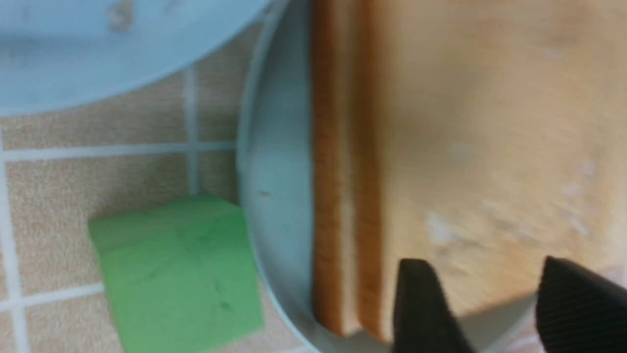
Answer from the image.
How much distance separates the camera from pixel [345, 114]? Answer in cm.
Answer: 13.9 cm
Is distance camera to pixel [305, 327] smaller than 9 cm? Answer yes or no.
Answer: no
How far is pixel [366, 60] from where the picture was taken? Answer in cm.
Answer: 13.2 cm
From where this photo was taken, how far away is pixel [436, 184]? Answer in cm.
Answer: 14.9 cm
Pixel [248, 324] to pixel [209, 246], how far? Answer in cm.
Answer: 2.7 cm
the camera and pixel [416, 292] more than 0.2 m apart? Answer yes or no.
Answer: no
